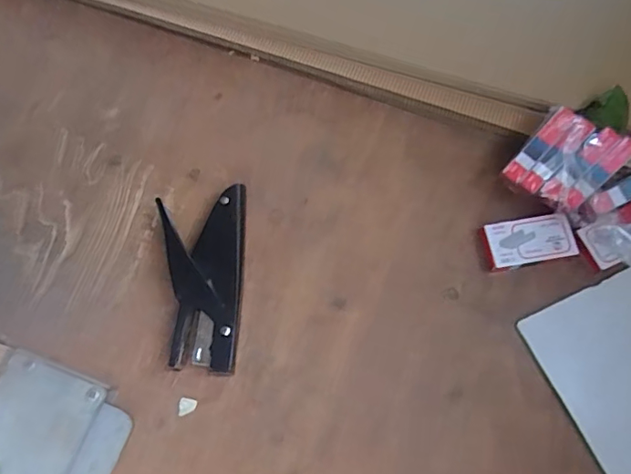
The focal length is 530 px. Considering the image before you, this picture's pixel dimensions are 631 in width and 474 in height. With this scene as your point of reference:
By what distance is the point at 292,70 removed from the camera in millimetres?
500

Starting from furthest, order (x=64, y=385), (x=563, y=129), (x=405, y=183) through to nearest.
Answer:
(x=405, y=183) → (x=563, y=129) → (x=64, y=385)

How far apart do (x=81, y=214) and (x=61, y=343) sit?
0.363 ft

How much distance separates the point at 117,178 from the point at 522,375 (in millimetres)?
377

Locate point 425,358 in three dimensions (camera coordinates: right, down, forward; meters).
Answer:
(0.087, 0.096, 0.418)

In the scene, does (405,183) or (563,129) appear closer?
(563,129)

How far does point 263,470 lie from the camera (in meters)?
0.390

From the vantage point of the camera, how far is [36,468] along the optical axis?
0.371 metres

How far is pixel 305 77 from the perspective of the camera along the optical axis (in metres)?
0.501

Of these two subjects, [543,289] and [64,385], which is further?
[543,289]

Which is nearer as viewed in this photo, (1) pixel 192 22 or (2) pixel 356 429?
(2) pixel 356 429

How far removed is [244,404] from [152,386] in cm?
7.4

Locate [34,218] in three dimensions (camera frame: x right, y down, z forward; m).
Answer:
(-0.242, -0.016, 0.456)

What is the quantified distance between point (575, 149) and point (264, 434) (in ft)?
1.080

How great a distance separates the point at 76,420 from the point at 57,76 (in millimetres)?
310

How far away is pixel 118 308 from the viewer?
1.415 ft

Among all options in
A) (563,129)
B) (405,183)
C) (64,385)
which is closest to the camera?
(64,385)

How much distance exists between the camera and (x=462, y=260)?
44.8 centimetres

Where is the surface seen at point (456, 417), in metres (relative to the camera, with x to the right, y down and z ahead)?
(0.107, 0.136, 0.401)

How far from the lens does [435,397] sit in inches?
16.00

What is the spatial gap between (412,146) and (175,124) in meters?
0.216

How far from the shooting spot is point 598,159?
417 millimetres

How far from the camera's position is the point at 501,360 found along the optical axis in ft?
1.370
